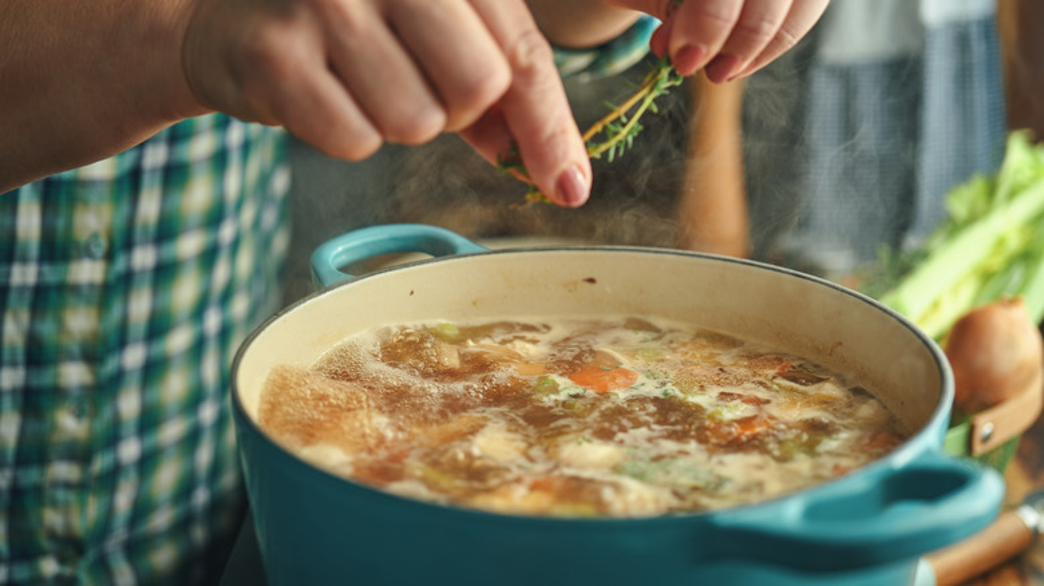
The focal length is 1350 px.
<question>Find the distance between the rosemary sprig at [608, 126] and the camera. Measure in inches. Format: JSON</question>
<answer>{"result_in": 20}</answer>
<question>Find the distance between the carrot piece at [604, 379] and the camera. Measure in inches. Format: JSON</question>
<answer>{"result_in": 21}</answer>
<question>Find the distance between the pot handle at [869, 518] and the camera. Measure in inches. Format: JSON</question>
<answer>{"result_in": 15}</answer>
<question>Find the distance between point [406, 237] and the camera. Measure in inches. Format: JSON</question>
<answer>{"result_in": 23}</answer>
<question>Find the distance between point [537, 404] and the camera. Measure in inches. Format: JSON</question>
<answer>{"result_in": 20}</answer>
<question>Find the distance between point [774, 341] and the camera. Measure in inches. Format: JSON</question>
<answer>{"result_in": 22}</answer>
